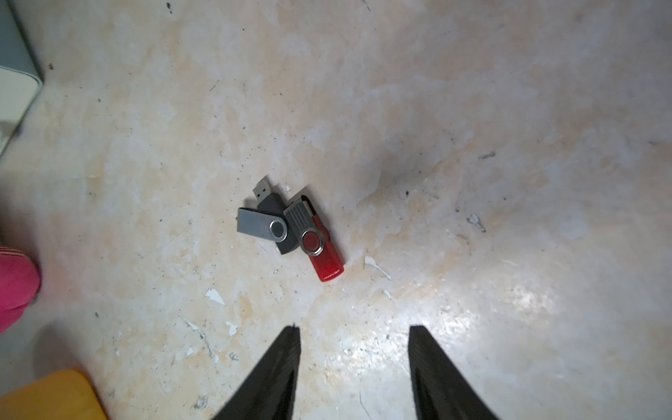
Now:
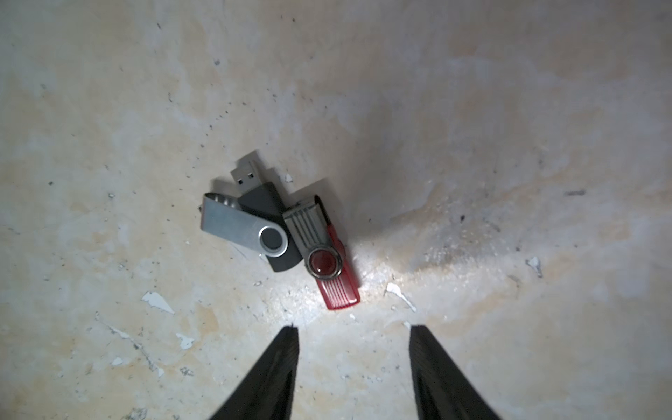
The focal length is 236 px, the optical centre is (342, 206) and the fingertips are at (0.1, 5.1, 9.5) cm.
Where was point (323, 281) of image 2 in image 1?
[315, 258]
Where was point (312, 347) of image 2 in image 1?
[318, 323]
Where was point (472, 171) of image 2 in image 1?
[405, 157]
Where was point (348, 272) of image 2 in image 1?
[333, 251]
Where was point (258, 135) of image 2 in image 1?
[268, 164]
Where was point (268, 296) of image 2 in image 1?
[283, 281]
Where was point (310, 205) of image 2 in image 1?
[299, 202]
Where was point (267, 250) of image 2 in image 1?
[275, 238]
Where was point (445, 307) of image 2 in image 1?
[413, 272]
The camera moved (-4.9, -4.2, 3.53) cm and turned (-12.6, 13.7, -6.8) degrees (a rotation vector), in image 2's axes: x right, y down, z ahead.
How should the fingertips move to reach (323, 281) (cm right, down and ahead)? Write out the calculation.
In image 1: (315, 258)
Lens distortion: small
Corrected for the turn = (315, 258) rotated by (12.6, -13.7, 6.8) degrees = (253, 200)
Parallax in y = 200 - 281 = -81 px
Pixels from centre = 200 - 206 = -6 px
Depth = (focal length · move down - pixels from centre · move ahead) / parallax = (236 · (-4.2) - (-6) · 3.53) / (-81) = (-991.2 - (-21.18)) / (-81) = -970.02 / (-81) = 12.0 cm
Right of the camera ≈ -0.9 cm
Down from the camera ≈ 3.6 cm
Offset = (right, down, depth) - fingertips = (-0.9, 3.6, 12.0) - (0.1, 5.1, 9.5) = (-1.0, -1.5, 2.5) cm
Between the fingers? no
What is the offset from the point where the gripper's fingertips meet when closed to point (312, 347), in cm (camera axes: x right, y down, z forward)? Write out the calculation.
In image 1: (318, 323)
Lens distortion: small
Corrected for the turn = (318, 323) rotated by (12.6, -13.7, 6.8) degrees = (252, 262)
Parallax in y = 262 - 347 = -85 px
Pixels from centre = 262 - 206 = 56 px
Depth = (focal length · move down - pixels from centre · move ahead) / parallax = (236 · (-4.2) - 56 · 3.53) / (-85) = (-991.2 - 197.68) / (-85) = -1188.88 / (-85) = 14.0 cm
Right of the camera ≈ -1.8 cm
Down from the camera ≈ 7.8 cm
Offset = (right, down, depth) - fingertips = (-1.8, 7.8, 14.0) - (0.1, 5.1, 9.5) = (-1.9, 2.7, 4.5) cm
Between the fingers? no
